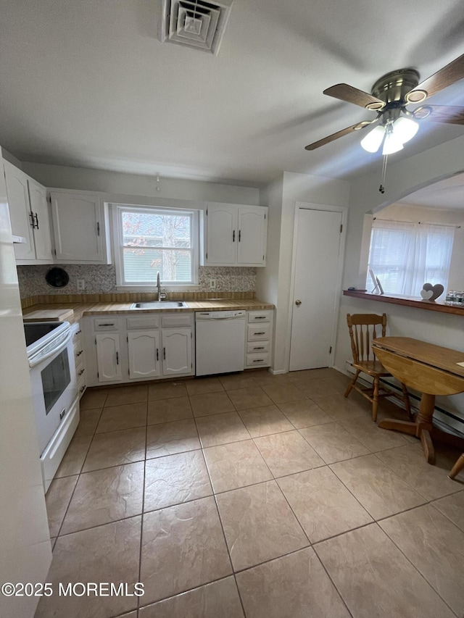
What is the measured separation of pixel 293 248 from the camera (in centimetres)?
298

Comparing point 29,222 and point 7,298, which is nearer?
point 7,298

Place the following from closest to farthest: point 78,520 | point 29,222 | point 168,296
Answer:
point 78,520 < point 29,222 < point 168,296

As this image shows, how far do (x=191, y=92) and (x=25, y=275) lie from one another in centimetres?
244

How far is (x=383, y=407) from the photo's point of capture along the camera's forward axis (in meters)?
2.53

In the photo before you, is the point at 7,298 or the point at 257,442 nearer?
the point at 7,298

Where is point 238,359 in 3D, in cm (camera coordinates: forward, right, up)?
(314, 9, -65)

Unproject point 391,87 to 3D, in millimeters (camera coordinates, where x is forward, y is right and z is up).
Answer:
(1363, 891, 1237)

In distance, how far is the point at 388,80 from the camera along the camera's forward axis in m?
1.34

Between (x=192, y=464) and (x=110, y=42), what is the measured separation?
248 centimetres

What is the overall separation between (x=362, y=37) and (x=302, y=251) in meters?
1.98

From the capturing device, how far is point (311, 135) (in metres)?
1.99

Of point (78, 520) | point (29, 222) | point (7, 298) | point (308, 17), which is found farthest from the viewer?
point (29, 222)

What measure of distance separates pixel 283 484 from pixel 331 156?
2.79 metres

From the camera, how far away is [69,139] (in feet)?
7.01

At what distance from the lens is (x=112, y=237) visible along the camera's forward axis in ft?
9.99

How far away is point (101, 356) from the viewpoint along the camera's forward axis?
263cm

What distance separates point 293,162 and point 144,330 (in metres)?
2.39

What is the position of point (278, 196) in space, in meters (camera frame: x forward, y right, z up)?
(2.95, 0.55, 1.35)

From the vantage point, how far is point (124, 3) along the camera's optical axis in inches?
39.5

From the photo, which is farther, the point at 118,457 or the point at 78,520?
the point at 118,457

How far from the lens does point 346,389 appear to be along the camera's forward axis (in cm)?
282

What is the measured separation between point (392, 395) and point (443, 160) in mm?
2124
